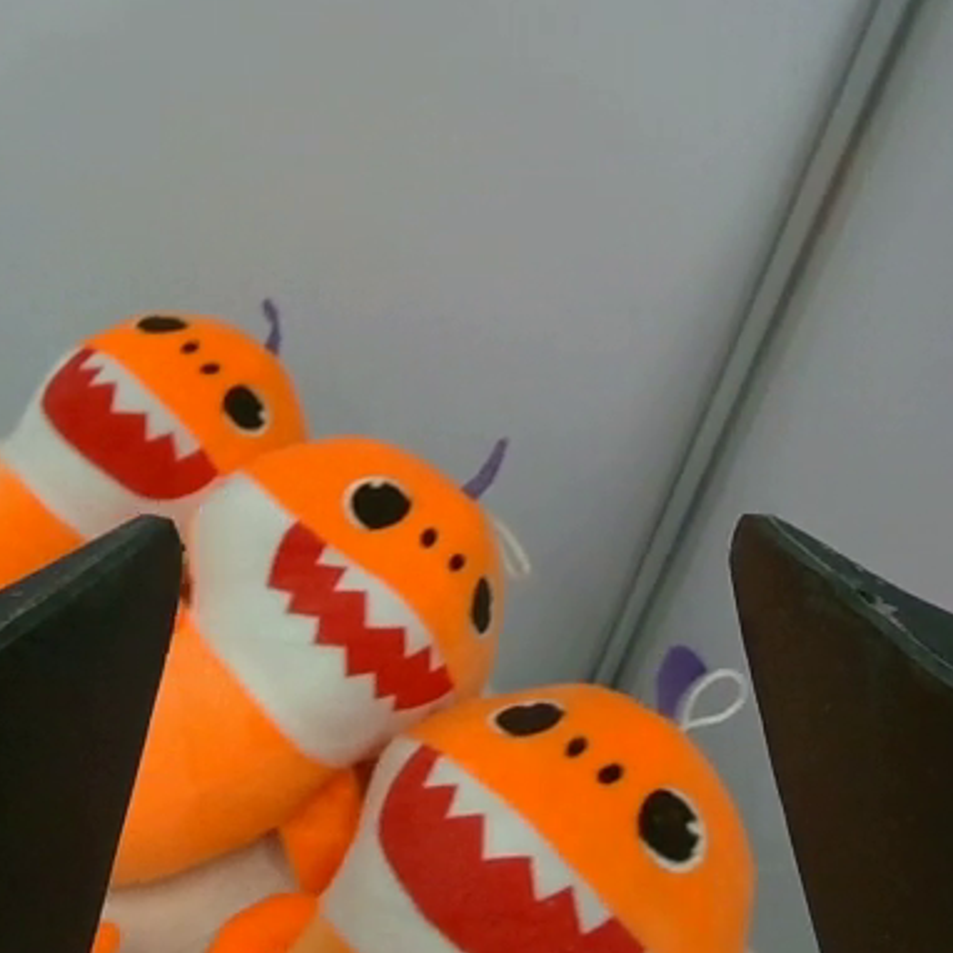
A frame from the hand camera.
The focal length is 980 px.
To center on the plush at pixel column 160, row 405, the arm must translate left.
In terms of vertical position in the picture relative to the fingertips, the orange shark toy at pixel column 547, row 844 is further down.
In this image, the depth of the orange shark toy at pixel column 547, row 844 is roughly 9.9 inches.
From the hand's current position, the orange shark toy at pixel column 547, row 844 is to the right.
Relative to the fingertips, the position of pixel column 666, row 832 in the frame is lower.
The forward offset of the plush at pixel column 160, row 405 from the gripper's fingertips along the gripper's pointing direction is 6.1 inches.
